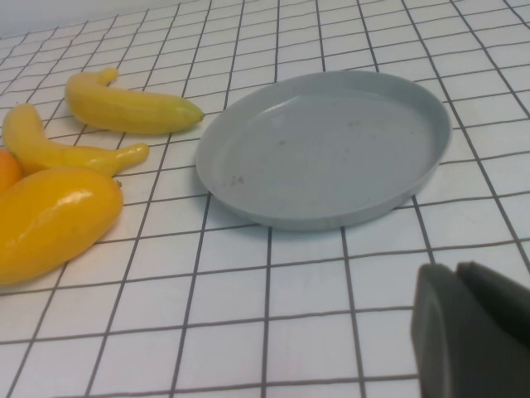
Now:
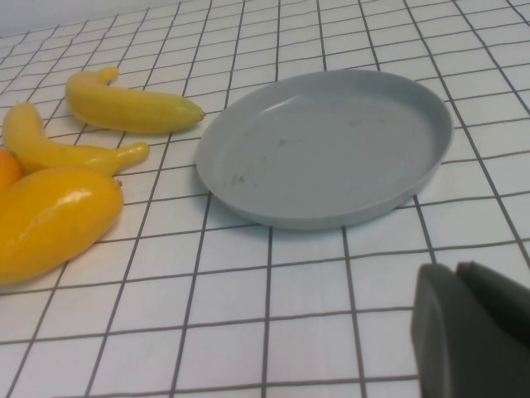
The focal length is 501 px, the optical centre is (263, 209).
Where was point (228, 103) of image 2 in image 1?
[227, 104]
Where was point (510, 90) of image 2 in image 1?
[508, 91]
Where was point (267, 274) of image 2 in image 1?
[267, 274]
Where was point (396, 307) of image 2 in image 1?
[395, 306]
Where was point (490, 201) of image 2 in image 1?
[488, 201]
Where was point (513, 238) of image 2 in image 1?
[511, 238]
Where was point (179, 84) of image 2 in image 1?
[178, 85]
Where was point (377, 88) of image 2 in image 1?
[376, 89]
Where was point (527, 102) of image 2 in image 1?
[525, 103]
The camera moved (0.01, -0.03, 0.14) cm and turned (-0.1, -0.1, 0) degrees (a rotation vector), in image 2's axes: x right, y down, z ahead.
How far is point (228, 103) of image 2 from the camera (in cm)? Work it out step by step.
Match in image 1: (227, 104)
Lens distortion: small
Without the rotation = (227, 104) rotated by (0.1, 0.1, 0) degrees = (228, 103)
Parallax in x = 228 - 228 = 0 px, too small to triangulate
Depth ≈ 48.0 cm
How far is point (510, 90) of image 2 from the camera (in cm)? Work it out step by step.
Match in image 1: (508, 91)
Lens distortion: small
Without the rotation = (508, 91) rotated by (0.1, 0.1, 0) degrees = (509, 90)
Parallax in x = 509 - 510 = -1 px, too small to triangulate
Depth ≈ 40.3 cm
